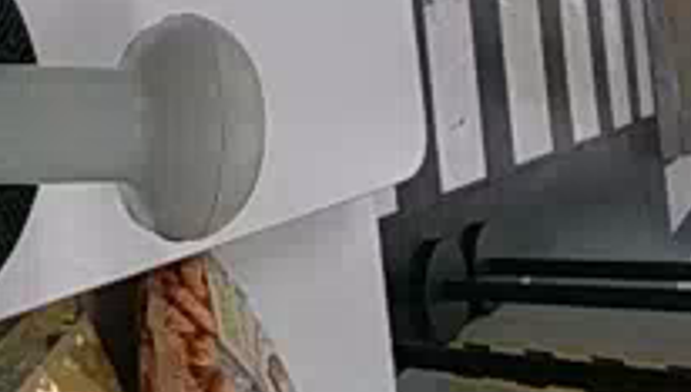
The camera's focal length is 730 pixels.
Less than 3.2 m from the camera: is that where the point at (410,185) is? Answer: yes
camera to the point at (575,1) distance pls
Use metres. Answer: about 4.04 m
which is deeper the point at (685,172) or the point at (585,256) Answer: the point at (685,172)
